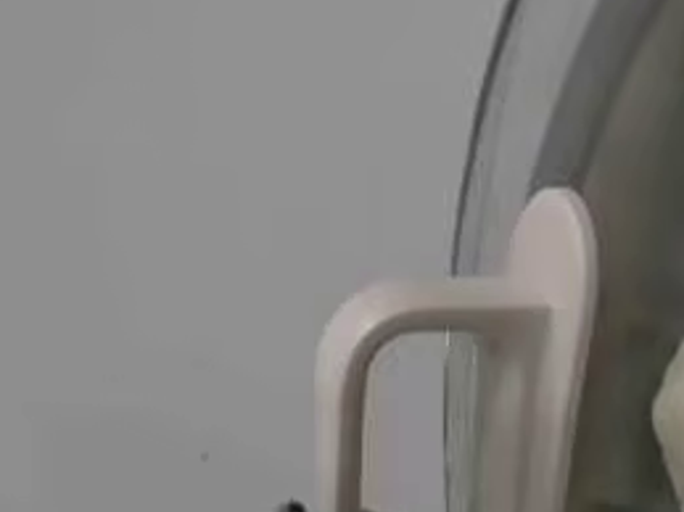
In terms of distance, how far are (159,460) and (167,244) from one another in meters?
0.125

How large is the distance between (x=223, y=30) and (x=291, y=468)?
0.820ft

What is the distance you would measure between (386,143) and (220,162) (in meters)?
0.094

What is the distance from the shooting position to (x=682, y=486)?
261 millimetres

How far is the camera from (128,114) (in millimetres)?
473

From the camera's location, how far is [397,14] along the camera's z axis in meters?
0.494

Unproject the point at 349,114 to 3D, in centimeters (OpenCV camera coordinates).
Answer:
(0.3, -7.8, 49.3)

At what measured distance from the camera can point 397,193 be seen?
50.1cm

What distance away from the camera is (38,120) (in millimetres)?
465

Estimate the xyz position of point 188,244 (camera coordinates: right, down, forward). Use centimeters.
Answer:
(-8.6, -0.6, 48.3)

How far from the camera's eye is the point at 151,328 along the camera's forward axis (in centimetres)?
48.2

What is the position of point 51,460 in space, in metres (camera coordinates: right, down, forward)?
(-0.166, 0.116, 0.477)

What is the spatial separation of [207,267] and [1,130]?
133 mm

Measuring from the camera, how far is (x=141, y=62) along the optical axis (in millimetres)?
472

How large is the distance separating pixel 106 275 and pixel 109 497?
12.8 cm

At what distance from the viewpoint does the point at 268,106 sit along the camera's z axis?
0.486 metres

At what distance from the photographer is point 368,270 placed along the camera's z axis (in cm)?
50.1
